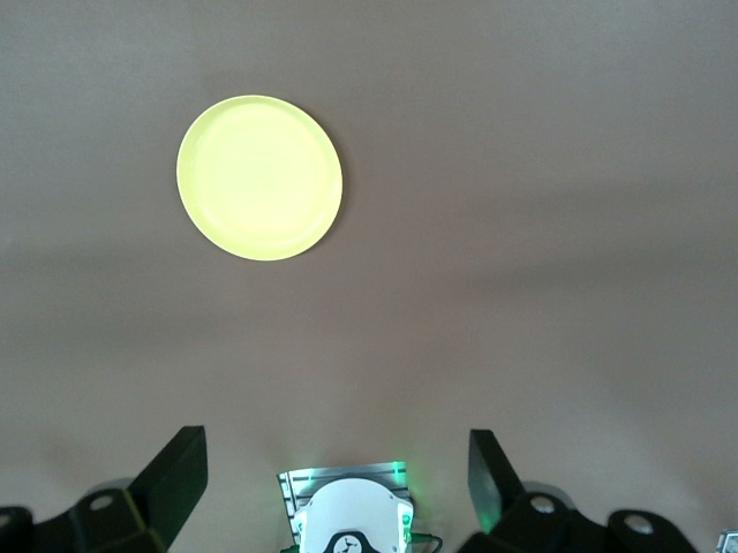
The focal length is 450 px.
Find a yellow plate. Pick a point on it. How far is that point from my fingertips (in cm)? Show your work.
Where the fingertips would meet: at (342, 440), depth ≈ 16.4 cm
Yellow plate: at (260, 184), depth ≈ 51.3 cm
Forward = object depth - fingertip depth = 51.3 - 16.4 = 34.9 cm
Right of the fingertips ≈ -11.8 cm
Down from the fingertips ≈ -16.7 cm
Straight-line distance = √(forward² + right² + down²) = √(34.9² + (-11.8)² + (-16.7)²) = 40.4 cm
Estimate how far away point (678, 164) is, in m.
0.517
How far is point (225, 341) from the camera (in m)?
0.593
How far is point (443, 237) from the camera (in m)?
0.545
